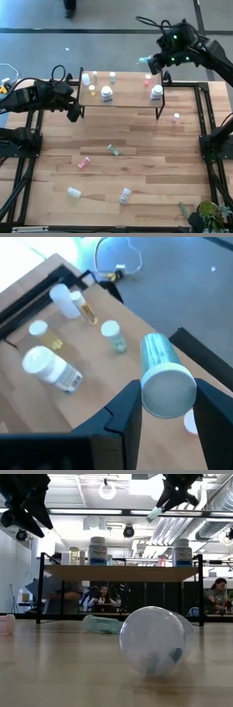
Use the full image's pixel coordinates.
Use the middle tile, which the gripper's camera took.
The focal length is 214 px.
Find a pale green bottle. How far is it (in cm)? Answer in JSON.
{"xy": [160, 370], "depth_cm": 9.4}
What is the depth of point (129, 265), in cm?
187.9
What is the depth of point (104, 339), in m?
0.375
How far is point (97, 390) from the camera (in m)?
0.335
